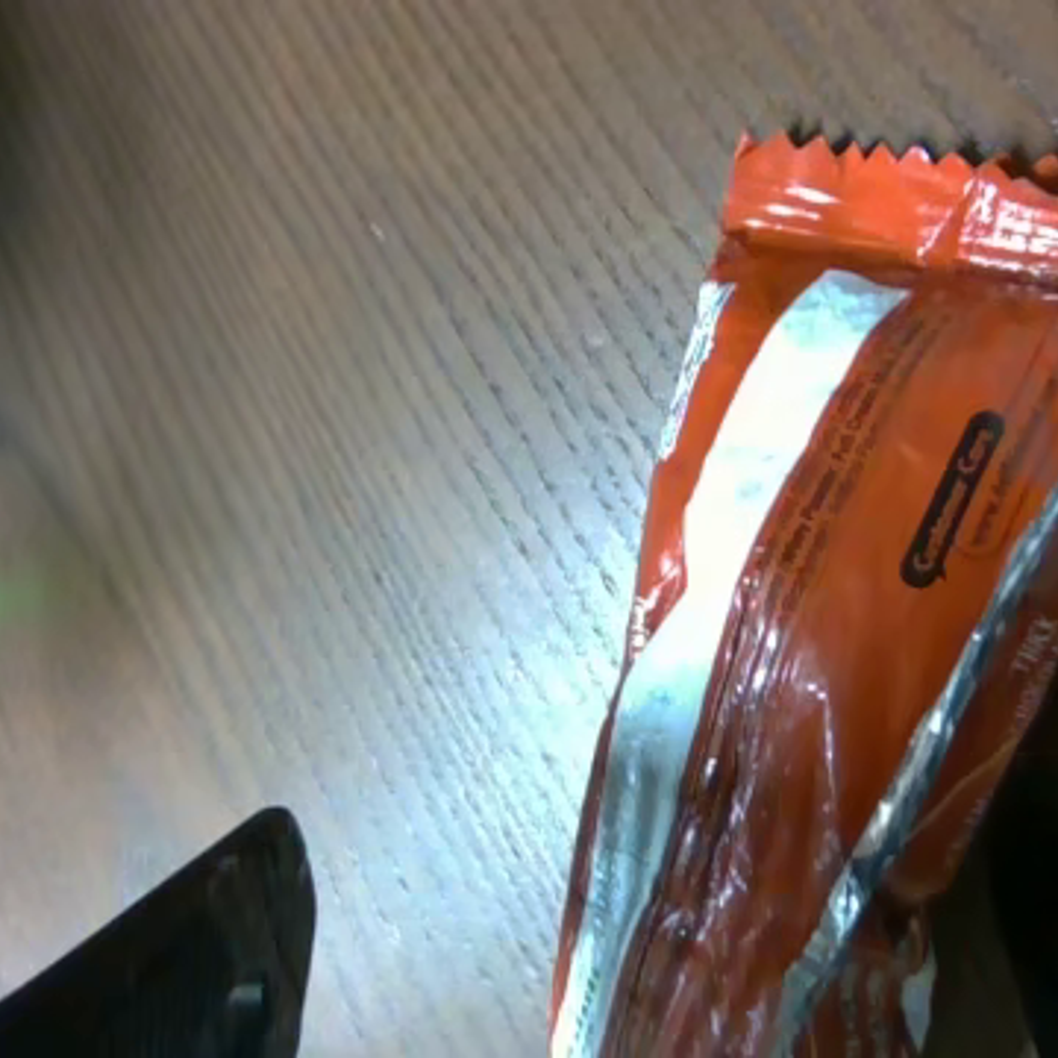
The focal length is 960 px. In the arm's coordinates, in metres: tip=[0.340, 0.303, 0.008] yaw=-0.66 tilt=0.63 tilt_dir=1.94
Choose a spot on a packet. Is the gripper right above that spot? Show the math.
Packet: pixel (977, 324)
Where the gripper would land: (630, 875)
Error right in the image ~ 0.030 m
Error up in the image ~ 0.053 m
Image right, in the arm's axes = (cos(yaw), sin(yaw)) = (cos(-0.66), sin(-0.66)) = (0.790, -0.613)
Image up, in the arm's axes = (-sin(yaw), cos(yaw)) = (0.613, 0.790)
Move = error right * image right + error up * image up = 0.030 * (0.790, -0.613) + 0.053 * (0.613, 0.790) = (0.056, 0.023) m
New position = tip + move = (0.340, 0.303) + (0.056, 0.023) = (0.396, 0.326) m
Distance to move = sqrt(0.056**2 + 0.023**2) = 0.061 m
Lined up (within 0.02 m)? 0.061 >= 0.02, so no
